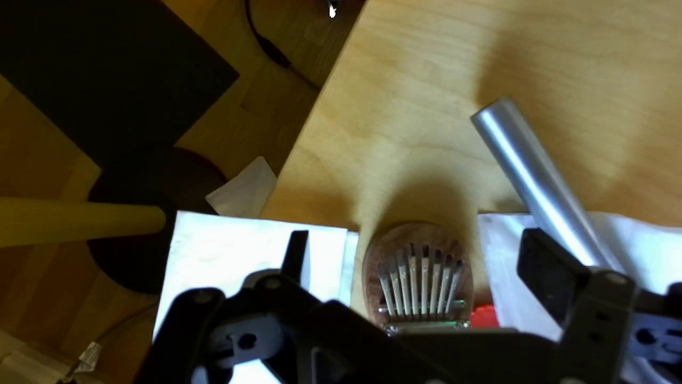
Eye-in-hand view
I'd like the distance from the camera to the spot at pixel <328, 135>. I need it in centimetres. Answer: 20.1 centimetres
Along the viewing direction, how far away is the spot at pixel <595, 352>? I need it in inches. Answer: 3.1 inches
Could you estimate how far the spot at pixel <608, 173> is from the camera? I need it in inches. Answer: 8.0 inches
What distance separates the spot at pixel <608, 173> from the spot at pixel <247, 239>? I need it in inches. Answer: 7.4 inches
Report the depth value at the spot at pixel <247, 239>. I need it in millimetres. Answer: 191 millimetres
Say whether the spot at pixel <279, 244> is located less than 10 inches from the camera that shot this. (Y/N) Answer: Y
